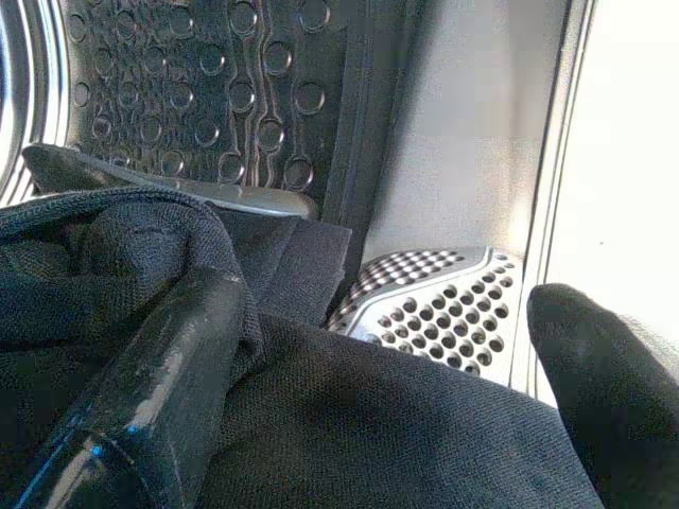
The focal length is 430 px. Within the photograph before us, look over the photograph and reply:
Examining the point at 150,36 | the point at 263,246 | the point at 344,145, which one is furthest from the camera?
the point at 150,36

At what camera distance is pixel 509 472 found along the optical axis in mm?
89

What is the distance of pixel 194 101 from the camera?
0.309m

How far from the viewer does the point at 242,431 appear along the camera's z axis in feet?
0.302

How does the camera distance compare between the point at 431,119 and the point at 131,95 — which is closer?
the point at 431,119

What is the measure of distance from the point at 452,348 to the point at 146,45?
1.075ft

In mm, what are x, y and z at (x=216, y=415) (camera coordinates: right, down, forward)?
(-26, 32, 87)

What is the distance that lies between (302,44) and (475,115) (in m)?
0.138

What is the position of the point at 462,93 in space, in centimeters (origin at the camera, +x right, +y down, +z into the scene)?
(4.4, -6.2, 16.7)

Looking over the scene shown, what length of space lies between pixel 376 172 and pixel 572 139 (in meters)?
0.085

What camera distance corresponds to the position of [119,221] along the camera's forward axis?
3.95 inches

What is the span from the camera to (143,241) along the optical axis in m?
0.099

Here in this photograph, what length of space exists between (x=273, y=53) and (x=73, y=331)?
227 mm

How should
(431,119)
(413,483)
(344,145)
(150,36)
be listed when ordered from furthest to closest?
(150,36) > (344,145) > (431,119) > (413,483)

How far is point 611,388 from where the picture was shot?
72mm

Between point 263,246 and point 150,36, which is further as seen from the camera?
point 150,36

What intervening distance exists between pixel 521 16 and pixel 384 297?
0.113 meters

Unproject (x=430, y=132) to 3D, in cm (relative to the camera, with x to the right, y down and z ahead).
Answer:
(3.3, -4.9, 17.4)

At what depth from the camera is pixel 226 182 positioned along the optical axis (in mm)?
299

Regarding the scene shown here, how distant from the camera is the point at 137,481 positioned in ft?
0.183

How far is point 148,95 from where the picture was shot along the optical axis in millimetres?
337

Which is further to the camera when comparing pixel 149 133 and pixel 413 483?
pixel 149 133

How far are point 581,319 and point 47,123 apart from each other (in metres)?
0.473
